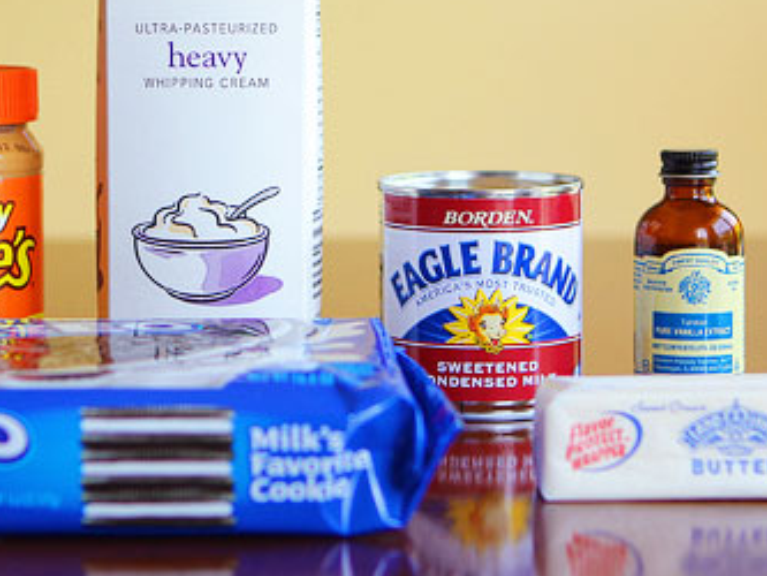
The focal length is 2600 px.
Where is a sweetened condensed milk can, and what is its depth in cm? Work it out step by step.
Pixel: (484, 282)
Edge pixels: (461, 171), (512, 420)
Apparent size = √((512 - 461)² + (420 - 171)²) = 254 px
Actual size ≈ 9.0 cm
Depth = focal length × actual size / apparent size = 2600 × 9.0 / 254 = 92.1 cm
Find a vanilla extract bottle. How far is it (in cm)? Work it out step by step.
Pixel: (689, 275)
Edge pixels: (687, 372), (689, 150)
Apparent size = √((689 - 687)² + (372 - 150)²) = 222 px
Actual size ≈ 8.0 cm
Depth = focal length × actual size / apparent size = 2600 × 8.0 / 222 = 93.7 cm
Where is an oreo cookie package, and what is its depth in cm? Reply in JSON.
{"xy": [47, 425], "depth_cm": 78.6}
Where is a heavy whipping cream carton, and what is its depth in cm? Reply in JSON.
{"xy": [208, 54], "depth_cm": 98.7}
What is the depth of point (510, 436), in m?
0.92
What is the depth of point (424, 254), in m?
0.92
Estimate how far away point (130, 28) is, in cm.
98.7
